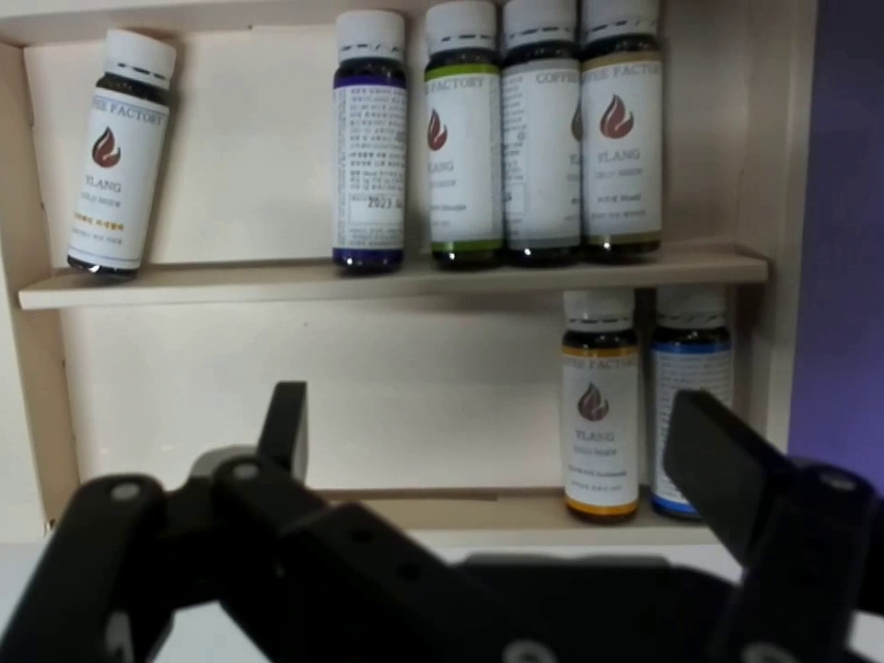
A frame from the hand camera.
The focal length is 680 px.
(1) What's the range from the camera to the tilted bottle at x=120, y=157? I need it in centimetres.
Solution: About 21.7 centimetres.
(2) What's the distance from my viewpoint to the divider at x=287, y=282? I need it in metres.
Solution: About 0.220 metres.
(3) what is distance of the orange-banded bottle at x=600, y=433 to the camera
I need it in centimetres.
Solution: About 22.0 centimetres.
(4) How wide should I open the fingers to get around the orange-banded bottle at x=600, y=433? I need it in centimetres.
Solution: About 2.5 centimetres.
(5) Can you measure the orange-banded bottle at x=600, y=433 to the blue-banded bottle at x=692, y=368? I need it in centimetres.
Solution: About 3.5 centimetres.
